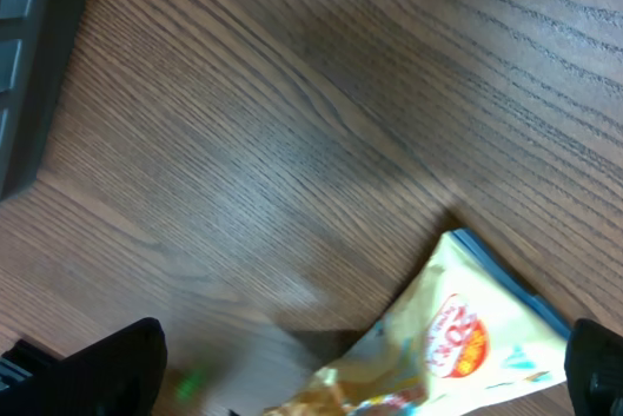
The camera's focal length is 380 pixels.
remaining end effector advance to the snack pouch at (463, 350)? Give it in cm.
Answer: 8.8 cm in the pointing direction.
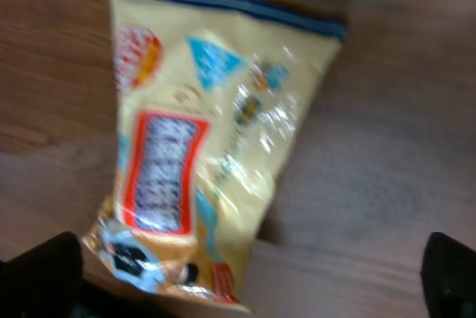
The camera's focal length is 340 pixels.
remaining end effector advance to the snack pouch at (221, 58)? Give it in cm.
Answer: 9.9 cm in the pointing direction.
